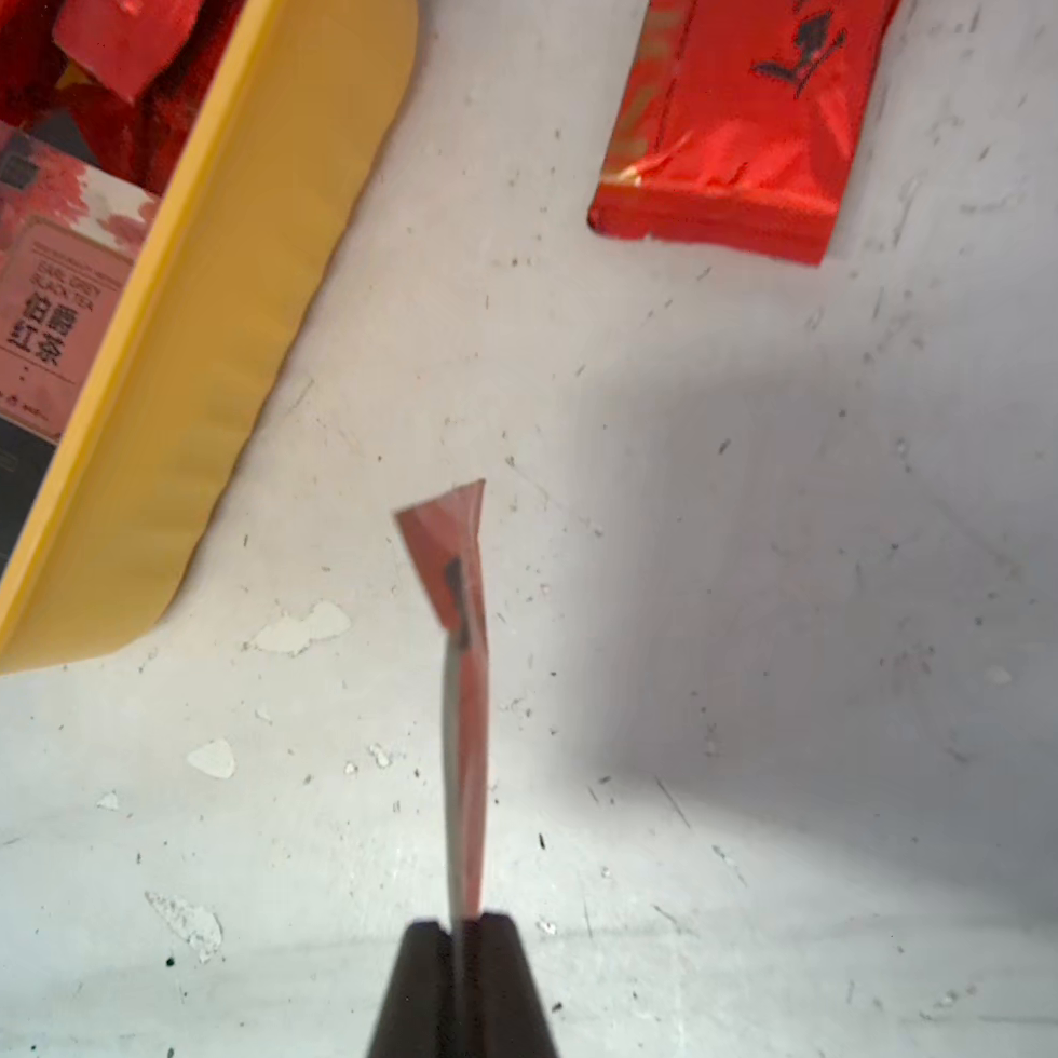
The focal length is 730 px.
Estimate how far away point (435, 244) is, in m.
0.20
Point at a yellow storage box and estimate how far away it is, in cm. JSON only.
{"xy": [317, 62], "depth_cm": 16.5}
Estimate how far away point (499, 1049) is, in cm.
7.0
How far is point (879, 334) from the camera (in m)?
0.15
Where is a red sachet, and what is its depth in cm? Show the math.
Position in the image: (735, 134)
Edges: (640, 36), (867, 101)
Size in the image = √((867 − 640)² + (101 − 36)²) = 236 px
Actual size ≈ 5.2 cm
Distance from the camera = focal length × actual size / size in the image = 730 × 5.2 / 236 = 16.1 cm
